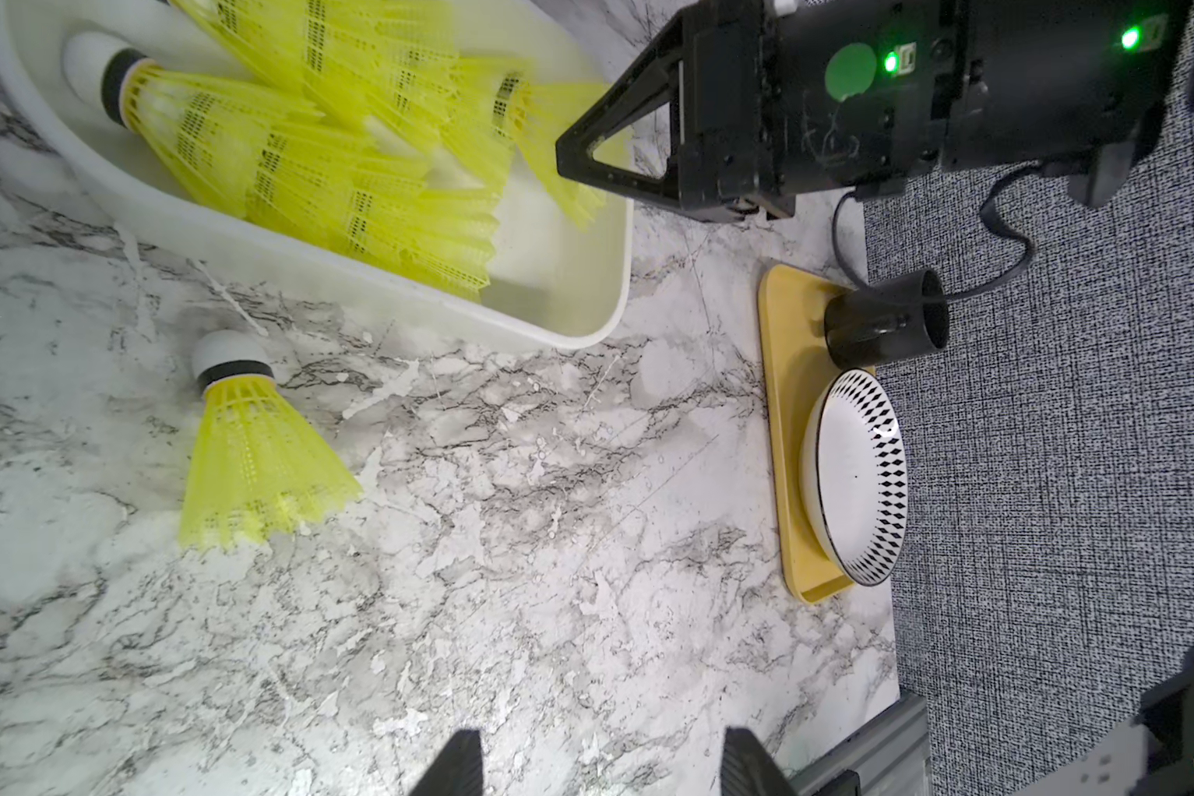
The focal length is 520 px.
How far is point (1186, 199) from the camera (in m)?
0.510
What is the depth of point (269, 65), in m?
0.228
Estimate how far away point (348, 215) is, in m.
0.228
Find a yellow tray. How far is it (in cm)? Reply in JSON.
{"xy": [804, 371], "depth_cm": 53.4}
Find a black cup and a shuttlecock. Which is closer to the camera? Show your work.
Black cup: pixel (892, 322), depth ≈ 51.6 cm
Shuttlecock: pixel (269, 478), depth ≈ 20.1 cm
Comparison: 20.1 < 51.6
Closer to the camera: shuttlecock
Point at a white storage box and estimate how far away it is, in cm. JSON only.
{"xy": [559, 270], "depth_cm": 33.5}
